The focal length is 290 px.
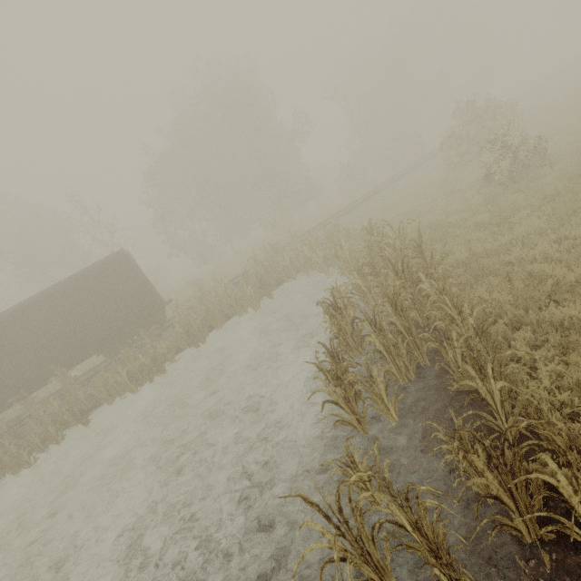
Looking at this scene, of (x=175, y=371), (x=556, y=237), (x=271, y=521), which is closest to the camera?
(x=271, y=521)

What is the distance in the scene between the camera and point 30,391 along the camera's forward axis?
13.7m

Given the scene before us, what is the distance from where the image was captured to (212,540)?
5.07 m

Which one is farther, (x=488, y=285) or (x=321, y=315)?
(x=321, y=315)

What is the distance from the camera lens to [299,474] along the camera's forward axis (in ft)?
17.4

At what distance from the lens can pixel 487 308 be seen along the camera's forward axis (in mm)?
6211

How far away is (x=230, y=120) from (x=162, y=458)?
84.0 feet

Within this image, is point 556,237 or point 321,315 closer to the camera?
point 556,237

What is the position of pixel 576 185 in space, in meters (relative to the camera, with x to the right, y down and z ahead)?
(8.53, -3.13, 8.68)

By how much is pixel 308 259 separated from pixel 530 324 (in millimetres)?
9329

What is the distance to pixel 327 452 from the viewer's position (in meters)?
5.41

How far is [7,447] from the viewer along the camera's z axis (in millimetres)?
11469

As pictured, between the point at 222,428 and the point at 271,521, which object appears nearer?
the point at 271,521

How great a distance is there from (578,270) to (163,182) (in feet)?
89.1

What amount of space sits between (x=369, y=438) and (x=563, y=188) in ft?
30.6

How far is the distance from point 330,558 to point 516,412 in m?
2.87

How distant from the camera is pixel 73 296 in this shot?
46.1 feet

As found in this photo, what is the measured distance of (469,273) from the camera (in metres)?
7.21

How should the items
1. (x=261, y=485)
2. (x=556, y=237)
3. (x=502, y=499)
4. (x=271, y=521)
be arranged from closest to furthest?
1. (x=502, y=499)
2. (x=271, y=521)
3. (x=261, y=485)
4. (x=556, y=237)

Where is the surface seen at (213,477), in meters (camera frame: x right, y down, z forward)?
(-1.68, 4.09, 6.36)

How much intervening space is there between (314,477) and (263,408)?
105 inches
